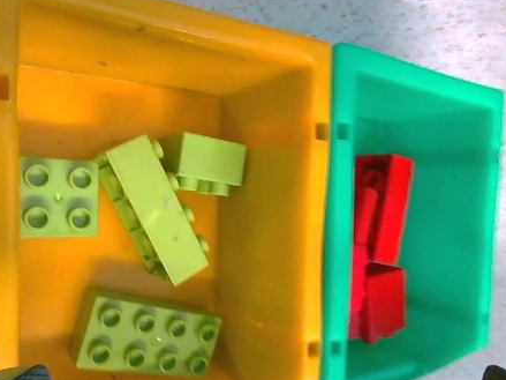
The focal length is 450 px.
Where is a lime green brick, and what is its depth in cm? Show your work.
Location: (126, 332)
Edge pixels: (77, 326), (212, 353)
Apparent size = sqrt((212 - 77)^2 + (353 - 326)^2) = 138 px
Real size ≈ 6.5 cm
Distance from the camera = focal length * real size / apparent size = 450 * 6.5 / 138 = 21.2 cm
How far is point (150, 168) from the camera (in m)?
0.186
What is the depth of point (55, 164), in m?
0.177
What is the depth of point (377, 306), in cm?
26.4
